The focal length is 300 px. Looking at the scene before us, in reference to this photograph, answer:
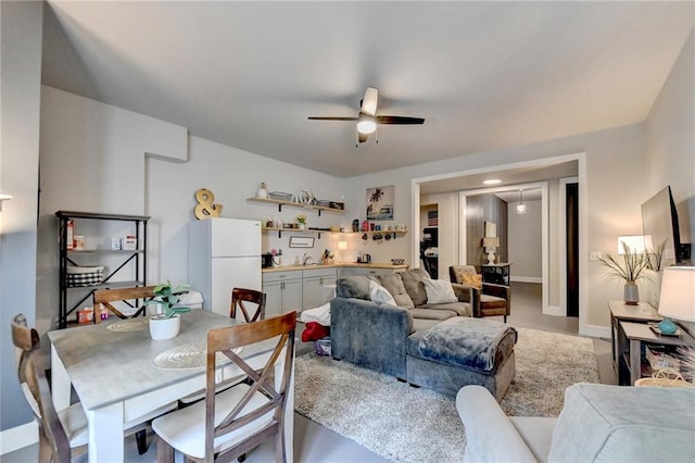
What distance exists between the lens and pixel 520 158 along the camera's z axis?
4.60 m

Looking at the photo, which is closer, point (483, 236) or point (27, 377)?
point (27, 377)

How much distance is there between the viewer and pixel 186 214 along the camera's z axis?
426cm

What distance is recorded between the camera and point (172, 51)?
2422 mm

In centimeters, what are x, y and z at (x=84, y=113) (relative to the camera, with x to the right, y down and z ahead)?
(-287, -128, 326)

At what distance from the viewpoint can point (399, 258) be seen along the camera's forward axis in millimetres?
5988

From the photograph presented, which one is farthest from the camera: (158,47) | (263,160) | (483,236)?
(483,236)

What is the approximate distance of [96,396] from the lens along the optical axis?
1078 mm

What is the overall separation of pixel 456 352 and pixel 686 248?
186 cm

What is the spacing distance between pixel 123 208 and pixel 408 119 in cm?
342

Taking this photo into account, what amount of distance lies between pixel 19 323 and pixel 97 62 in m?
2.41

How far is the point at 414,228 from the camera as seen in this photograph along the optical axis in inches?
227

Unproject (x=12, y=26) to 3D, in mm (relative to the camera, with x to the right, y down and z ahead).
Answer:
(-2204, -1347, 1969)

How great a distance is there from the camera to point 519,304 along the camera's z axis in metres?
6.33

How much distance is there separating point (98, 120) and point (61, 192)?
2.93 feet

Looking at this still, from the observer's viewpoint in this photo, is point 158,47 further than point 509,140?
No

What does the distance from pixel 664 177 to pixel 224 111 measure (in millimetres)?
4690

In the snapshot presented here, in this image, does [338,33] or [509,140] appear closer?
[338,33]

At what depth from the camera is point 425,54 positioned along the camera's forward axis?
2424mm

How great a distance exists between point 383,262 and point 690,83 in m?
4.71

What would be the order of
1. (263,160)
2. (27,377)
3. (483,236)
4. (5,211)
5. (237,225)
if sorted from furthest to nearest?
(483,236)
(263,160)
(237,225)
(5,211)
(27,377)

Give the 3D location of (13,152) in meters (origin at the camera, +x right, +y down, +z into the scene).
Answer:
(-2.24, -0.53, 2.01)

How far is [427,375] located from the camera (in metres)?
2.48
